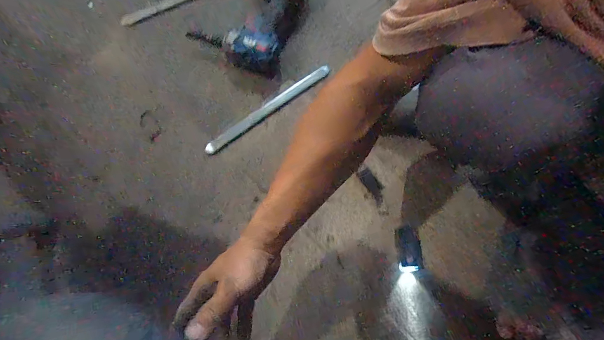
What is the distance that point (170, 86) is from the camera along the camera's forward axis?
21.51 inches

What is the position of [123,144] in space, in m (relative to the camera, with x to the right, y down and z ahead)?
(-0.316, -0.045, 0.523)

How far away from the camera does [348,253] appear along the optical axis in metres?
0.54

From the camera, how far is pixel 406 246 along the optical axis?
1.740 feet

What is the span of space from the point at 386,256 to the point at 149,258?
40.8cm

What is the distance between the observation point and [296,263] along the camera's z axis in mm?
530

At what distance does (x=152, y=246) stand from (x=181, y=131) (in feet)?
0.68

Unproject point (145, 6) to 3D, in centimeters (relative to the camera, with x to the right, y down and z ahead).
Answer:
(-30.7, -32.0, 57.9)

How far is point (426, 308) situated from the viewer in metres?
0.51

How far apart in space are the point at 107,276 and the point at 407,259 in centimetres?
49.6

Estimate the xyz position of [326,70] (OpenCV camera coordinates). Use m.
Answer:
(0.050, -0.204, 0.607)

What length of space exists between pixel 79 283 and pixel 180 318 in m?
0.24

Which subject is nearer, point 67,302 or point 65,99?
point 67,302

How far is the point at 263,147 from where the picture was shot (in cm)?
56.9

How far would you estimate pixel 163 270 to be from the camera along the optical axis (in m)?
0.49

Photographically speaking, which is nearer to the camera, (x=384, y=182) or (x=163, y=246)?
(x=163, y=246)

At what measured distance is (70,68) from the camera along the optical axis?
491mm

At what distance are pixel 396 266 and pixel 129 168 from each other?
0.50m

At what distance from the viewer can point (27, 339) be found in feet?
1.28

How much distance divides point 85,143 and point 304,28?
18.31 inches
